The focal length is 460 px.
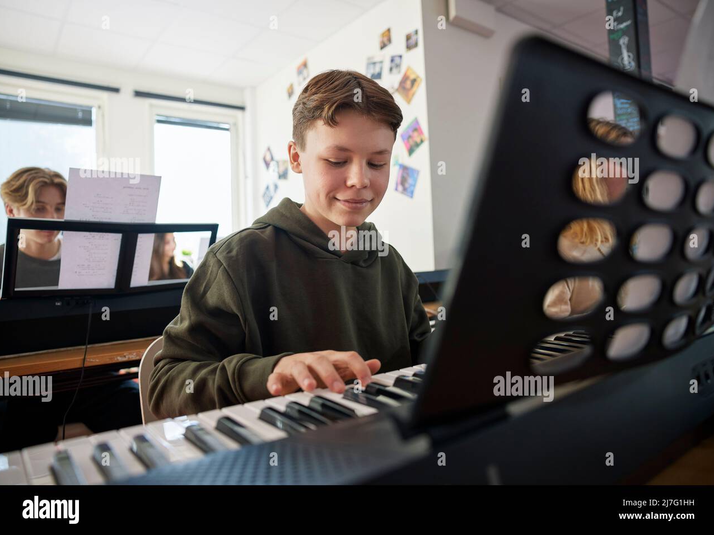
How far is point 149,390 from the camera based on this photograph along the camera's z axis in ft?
2.34

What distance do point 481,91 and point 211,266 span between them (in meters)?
2.83

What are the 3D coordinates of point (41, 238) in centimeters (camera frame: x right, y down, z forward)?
(-160, -15, 234)

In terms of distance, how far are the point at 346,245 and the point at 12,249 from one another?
110 cm

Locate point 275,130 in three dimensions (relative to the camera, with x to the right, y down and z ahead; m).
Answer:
(-0.76, -1.27, 4.24)

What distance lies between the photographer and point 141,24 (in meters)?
3.24

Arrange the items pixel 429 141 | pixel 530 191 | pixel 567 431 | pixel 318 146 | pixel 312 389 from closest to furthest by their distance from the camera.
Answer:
pixel 530 191 < pixel 567 431 < pixel 312 389 < pixel 318 146 < pixel 429 141

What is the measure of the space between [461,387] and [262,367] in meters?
0.37

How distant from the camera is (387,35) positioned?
3013 mm

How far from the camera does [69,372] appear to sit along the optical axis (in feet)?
4.81

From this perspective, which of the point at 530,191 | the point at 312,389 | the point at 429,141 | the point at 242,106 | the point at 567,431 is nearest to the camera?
the point at 530,191

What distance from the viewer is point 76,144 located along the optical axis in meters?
3.97

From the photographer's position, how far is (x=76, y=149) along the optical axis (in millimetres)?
3973

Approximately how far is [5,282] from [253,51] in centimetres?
288

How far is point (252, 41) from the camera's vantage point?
139 inches

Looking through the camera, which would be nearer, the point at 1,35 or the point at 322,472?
the point at 322,472

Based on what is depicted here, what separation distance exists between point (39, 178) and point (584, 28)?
3.70 metres

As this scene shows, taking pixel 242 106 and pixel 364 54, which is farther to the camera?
pixel 242 106

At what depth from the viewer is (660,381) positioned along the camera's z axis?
16.2 inches

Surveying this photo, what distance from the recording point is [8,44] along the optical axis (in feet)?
11.4

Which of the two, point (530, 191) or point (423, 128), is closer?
point (530, 191)

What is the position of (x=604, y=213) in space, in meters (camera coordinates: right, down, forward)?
(0.15, -0.03, 0.27)

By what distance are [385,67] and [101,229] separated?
7.30 feet
